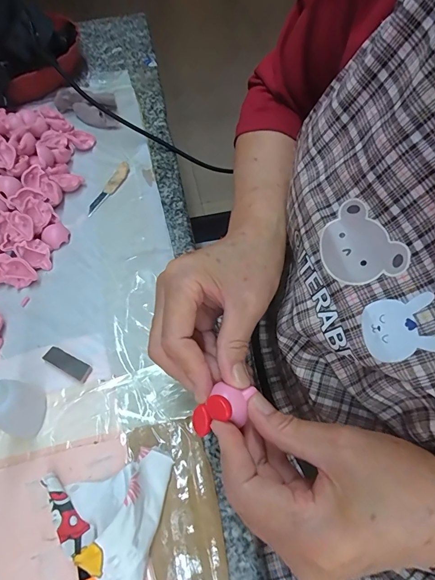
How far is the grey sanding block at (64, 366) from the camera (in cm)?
29.8
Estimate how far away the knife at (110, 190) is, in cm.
41.4
